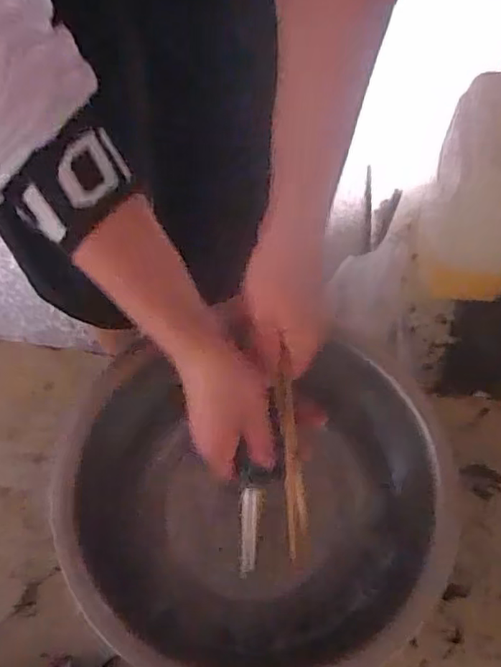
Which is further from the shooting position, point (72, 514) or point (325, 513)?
point (325, 513)

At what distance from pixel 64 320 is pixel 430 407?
0.919m

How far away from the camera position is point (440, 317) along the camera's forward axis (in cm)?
119.0

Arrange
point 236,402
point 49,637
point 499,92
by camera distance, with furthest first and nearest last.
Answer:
1. point 499,92
2. point 49,637
3. point 236,402

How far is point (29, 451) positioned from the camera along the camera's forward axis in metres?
0.552

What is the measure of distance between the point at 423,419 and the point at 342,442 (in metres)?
0.089

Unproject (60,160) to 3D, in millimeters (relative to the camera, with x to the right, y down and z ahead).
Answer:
(-113, -100, 352)

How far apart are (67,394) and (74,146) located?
30.0 cm

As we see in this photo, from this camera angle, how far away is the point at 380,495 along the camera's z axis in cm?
50.6

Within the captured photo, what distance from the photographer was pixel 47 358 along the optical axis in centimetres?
60.1

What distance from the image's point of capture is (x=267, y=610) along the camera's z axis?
0.466 meters

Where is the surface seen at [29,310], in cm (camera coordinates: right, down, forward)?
(-47.4, -4.2, 121.8)

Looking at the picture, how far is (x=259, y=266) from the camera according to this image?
39.1 cm

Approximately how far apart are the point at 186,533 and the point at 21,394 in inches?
9.18

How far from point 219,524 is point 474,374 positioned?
2.629 ft

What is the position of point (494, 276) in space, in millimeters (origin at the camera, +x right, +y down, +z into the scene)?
(464, -100, 1119)

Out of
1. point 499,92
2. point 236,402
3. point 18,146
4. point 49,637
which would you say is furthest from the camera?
point 499,92

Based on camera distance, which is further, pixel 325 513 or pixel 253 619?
pixel 325 513

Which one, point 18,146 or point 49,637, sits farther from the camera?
point 49,637

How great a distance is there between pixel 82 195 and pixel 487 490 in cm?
44.3

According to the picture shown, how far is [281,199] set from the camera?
389mm

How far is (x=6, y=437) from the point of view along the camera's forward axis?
0.557 metres

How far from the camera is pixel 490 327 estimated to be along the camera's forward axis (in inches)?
45.17
